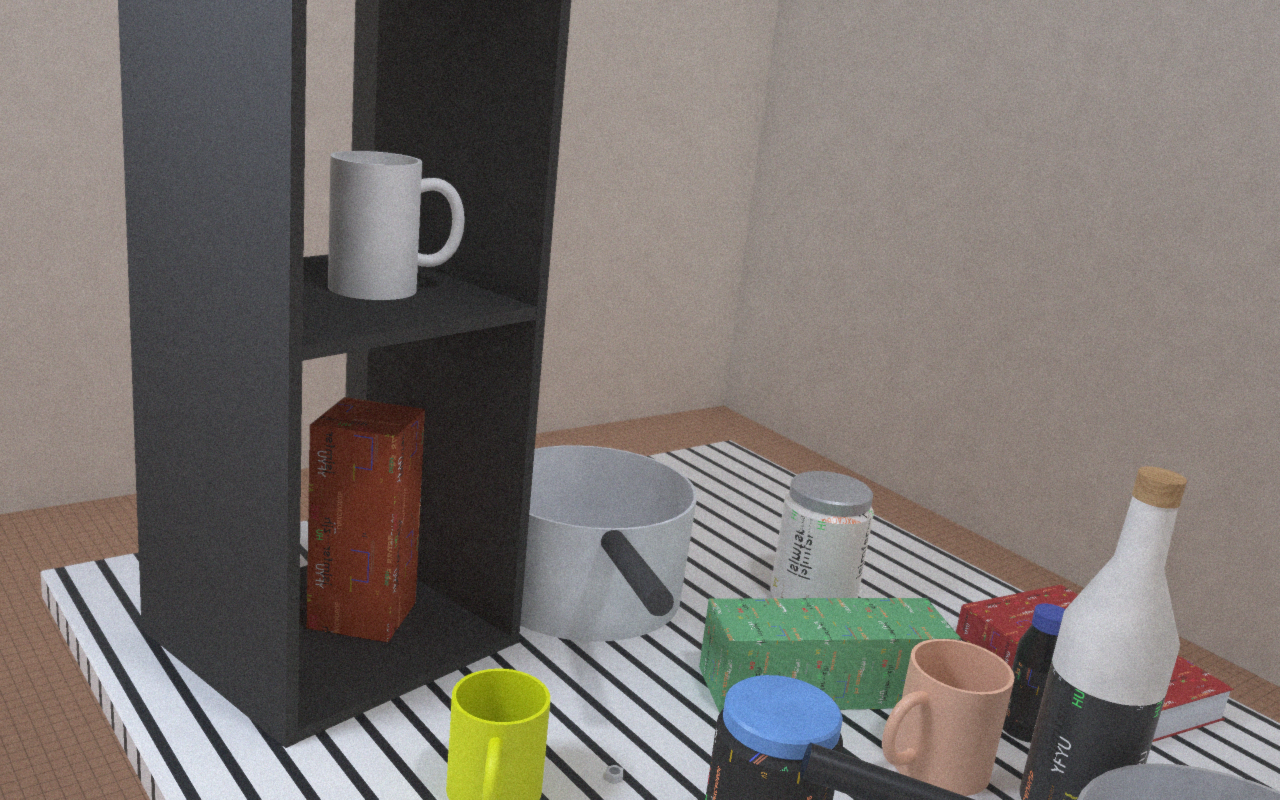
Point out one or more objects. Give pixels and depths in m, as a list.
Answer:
- bottle (1032, 671): 0.973 m
- box (819, 644): 0.979 m

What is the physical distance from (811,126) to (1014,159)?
85.9cm

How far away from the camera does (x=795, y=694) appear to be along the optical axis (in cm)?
78.6

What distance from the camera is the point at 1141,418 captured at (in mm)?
3225

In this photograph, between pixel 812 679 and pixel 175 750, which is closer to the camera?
pixel 175 750

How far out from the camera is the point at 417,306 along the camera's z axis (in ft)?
2.987

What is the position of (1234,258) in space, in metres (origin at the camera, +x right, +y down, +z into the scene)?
(1.515, -0.361, 2.972)

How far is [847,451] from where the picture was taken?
4140mm

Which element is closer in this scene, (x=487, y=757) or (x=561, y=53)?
(x=487, y=757)

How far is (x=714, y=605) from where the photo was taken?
1.013 meters

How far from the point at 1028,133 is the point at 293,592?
10.041ft

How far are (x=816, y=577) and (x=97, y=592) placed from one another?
669 millimetres

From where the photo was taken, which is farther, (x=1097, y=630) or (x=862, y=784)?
(x=1097, y=630)

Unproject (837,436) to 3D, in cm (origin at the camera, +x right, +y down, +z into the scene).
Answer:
(70.6, 13.1, 417.2)

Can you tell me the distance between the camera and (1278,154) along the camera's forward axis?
9.375 feet

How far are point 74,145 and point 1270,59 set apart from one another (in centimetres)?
298.9

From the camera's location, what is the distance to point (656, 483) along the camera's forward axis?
1.202m

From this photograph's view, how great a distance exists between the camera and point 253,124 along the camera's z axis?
2.485ft
